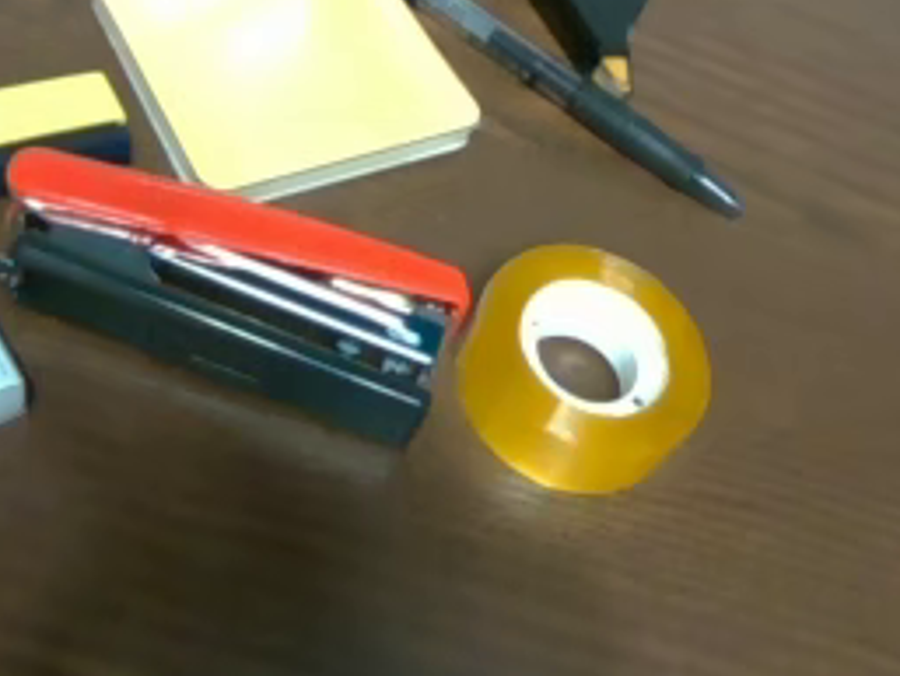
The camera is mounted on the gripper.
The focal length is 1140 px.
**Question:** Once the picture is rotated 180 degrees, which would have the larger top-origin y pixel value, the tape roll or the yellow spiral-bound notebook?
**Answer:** the yellow spiral-bound notebook

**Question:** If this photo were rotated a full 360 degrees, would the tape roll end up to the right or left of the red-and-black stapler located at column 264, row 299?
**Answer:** right

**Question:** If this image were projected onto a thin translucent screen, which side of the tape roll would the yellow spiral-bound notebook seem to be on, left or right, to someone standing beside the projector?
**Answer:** left

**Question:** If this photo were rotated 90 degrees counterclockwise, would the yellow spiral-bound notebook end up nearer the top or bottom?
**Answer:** bottom

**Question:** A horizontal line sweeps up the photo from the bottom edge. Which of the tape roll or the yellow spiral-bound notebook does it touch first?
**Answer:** the tape roll

